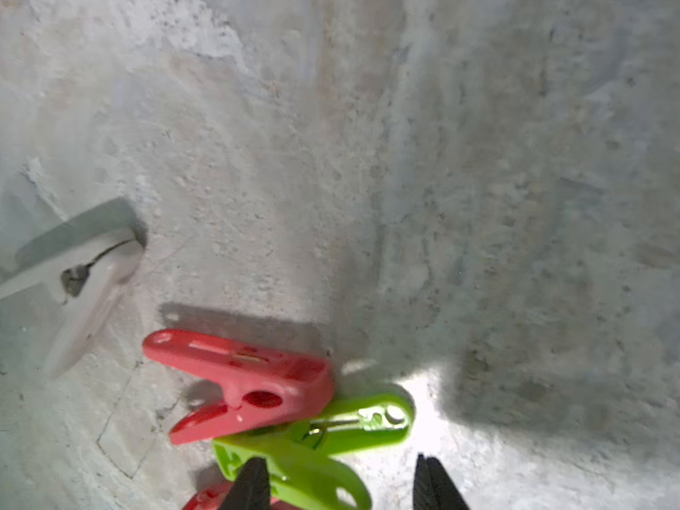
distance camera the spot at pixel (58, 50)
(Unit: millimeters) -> It's 120 mm away.
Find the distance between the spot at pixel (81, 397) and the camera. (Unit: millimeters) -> Looks like 157 mm.
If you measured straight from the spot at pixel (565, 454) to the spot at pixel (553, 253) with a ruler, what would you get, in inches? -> It's about 1.8 in.
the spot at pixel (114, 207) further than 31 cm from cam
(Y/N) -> N.
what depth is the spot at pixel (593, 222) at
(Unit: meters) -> About 0.089 m.
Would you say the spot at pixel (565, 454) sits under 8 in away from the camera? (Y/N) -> Y.
